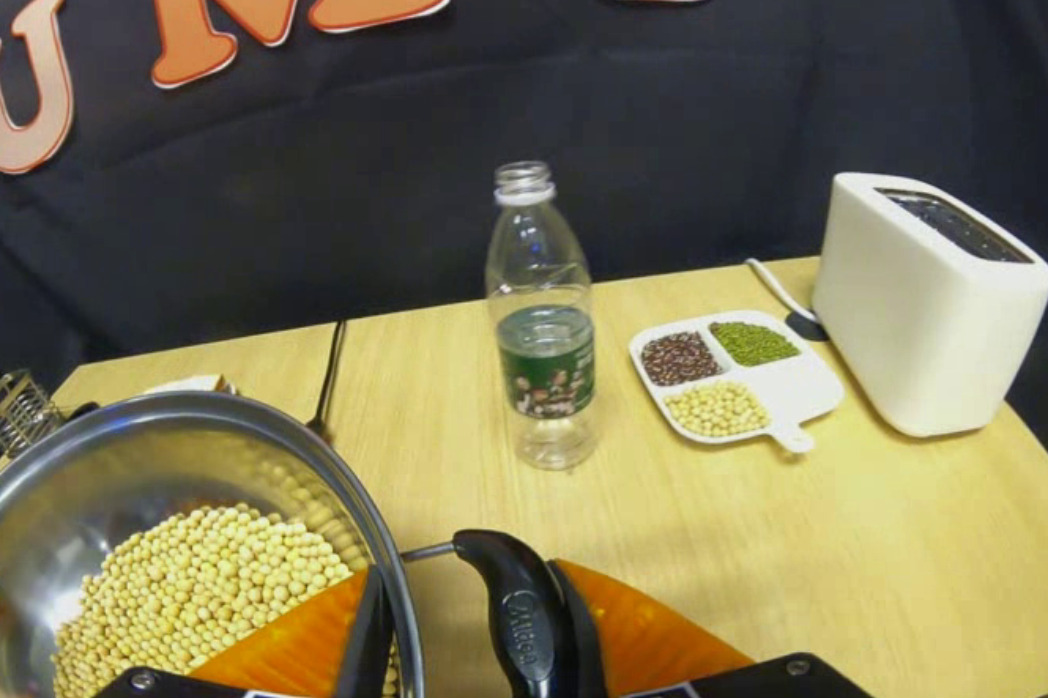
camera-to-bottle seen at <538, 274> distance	26 cm
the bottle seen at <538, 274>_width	5 cm
